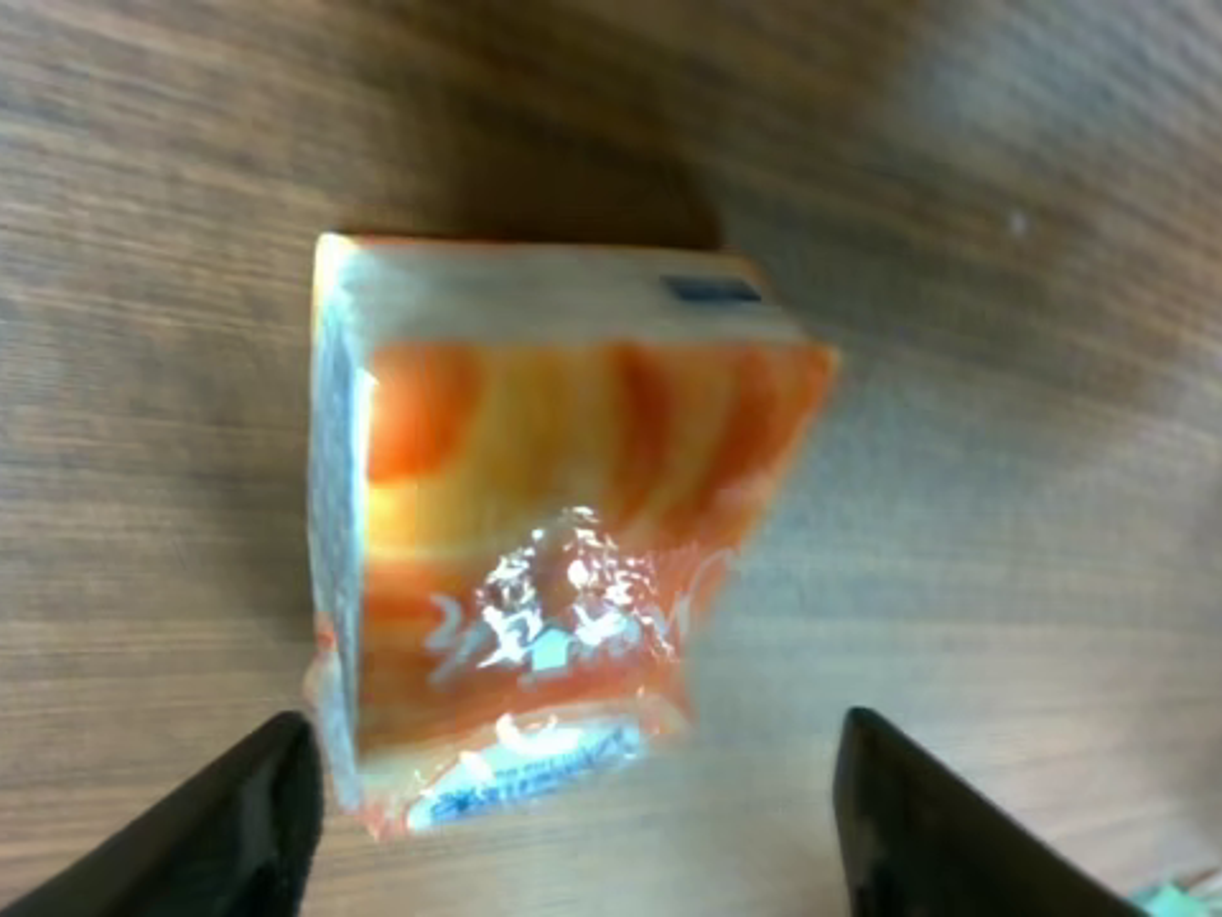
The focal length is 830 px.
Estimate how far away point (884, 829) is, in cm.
7.8
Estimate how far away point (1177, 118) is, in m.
0.117
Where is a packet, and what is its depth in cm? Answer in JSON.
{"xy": [568, 390], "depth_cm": 7.1}
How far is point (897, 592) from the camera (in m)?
0.181
